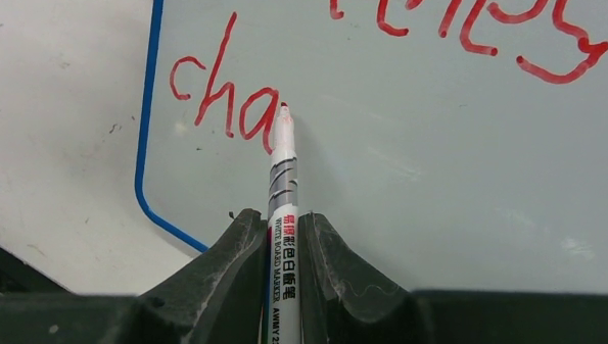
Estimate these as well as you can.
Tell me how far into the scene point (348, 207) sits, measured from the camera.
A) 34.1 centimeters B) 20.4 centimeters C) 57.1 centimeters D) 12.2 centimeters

B

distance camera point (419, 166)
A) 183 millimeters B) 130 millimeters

A

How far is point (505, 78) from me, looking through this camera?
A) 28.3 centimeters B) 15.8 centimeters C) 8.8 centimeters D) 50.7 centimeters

B

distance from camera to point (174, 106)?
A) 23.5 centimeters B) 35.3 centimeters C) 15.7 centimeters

A

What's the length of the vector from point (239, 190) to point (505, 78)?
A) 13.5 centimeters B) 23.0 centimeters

A

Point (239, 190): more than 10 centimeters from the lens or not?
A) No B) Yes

B

